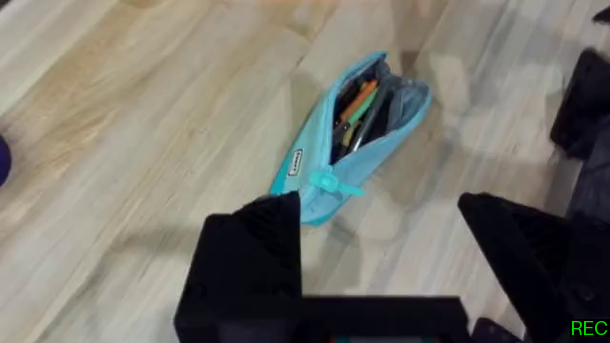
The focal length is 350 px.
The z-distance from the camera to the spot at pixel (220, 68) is 17.6 in.
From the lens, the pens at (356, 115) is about 16.7 in away.
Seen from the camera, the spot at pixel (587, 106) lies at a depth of 21.4 in.
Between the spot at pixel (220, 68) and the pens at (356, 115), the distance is 7.3 in.
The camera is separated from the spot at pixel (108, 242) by 14.8 in.
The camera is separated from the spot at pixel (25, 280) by 13.8 in.
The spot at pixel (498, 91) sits 21.2 in from the camera.
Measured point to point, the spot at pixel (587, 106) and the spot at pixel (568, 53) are 4.2 in apart.
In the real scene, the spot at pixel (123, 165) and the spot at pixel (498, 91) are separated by 21.3 in, point to point.
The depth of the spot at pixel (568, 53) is 23.1 in.
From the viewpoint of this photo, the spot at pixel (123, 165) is 15.6 in away.
